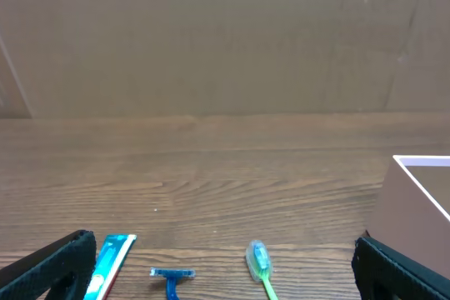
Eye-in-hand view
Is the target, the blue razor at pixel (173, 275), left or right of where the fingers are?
left
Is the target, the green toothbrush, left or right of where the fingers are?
right
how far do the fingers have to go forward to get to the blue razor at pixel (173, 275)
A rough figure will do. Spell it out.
four inches
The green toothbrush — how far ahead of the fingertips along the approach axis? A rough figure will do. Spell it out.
five inches
